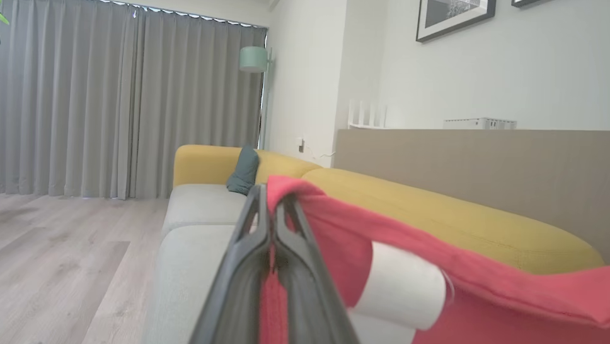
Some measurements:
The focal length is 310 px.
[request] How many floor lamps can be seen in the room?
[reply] There is one floor lamp.
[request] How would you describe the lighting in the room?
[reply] Bright, soft and even.
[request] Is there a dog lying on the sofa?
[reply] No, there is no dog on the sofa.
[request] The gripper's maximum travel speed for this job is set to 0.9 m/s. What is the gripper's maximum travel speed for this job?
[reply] The maximum travel speed is 0.9 m/s.
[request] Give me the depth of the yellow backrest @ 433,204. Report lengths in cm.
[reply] 84 cm
